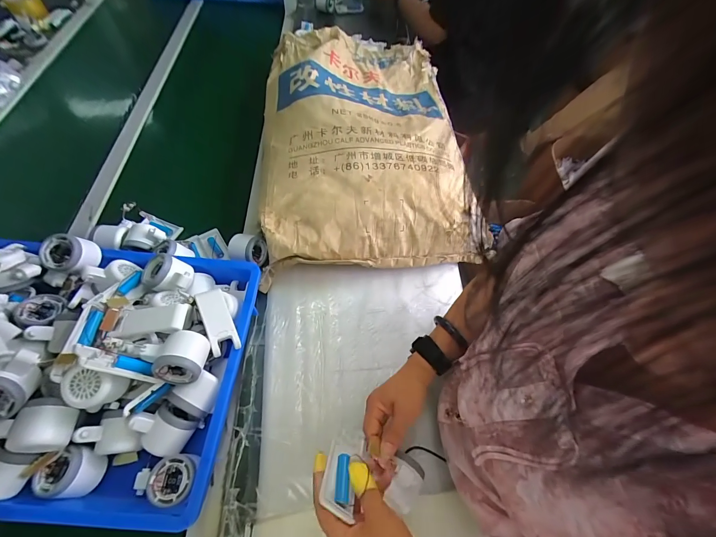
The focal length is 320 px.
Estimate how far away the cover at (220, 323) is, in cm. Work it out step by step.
Edges: (200, 293), (220, 356)
True size ≈ 10.1 cm
Apparent size = √((220 - 200)² + (356 - 293)²) = 66 px
Depth = focal length · true size / apparent size = 320 · 10.1 / 66 = 49.0 cm
